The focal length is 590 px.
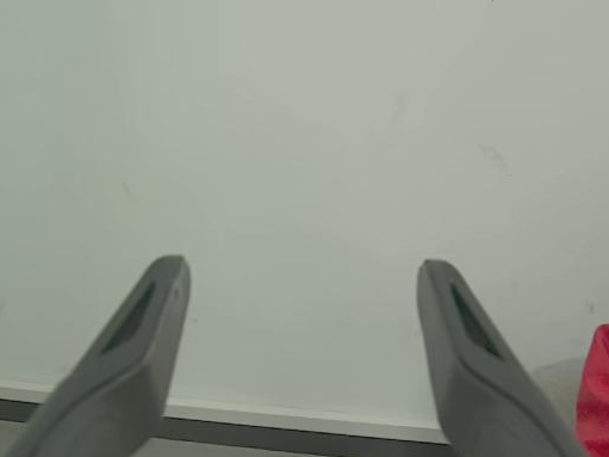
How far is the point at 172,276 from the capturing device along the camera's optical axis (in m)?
0.101

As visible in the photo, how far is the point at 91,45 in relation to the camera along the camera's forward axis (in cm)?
65.1

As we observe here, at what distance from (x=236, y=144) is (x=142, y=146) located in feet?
0.368

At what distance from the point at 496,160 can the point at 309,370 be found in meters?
0.352

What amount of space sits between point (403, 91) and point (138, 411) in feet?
1.879

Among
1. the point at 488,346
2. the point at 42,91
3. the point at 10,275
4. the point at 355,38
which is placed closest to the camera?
the point at 488,346

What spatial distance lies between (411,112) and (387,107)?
0.026m

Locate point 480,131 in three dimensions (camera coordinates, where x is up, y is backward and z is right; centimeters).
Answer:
(10.2, -61.8, 18.5)

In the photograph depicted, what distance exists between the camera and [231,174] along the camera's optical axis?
2.229 ft

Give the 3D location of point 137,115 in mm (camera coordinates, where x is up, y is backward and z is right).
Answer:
(129, -671, -191)

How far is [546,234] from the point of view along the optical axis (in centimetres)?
64.7

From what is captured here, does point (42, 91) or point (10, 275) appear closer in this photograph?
point (42, 91)

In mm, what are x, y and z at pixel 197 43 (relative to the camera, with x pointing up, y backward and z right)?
(198, -632, -116)

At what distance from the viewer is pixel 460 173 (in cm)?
63.8

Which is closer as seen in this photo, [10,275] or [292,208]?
[292,208]

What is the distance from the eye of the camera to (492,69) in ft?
1.952

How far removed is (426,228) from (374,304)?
116 millimetres

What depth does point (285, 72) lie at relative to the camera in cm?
62.9

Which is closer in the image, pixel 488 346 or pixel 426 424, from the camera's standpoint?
pixel 488 346

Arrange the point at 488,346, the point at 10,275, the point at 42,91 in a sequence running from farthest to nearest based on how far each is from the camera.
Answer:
the point at 10,275 > the point at 42,91 > the point at 488,346

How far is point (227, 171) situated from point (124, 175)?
126 mm

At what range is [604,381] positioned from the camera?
339mm

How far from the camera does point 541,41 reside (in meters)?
0.579
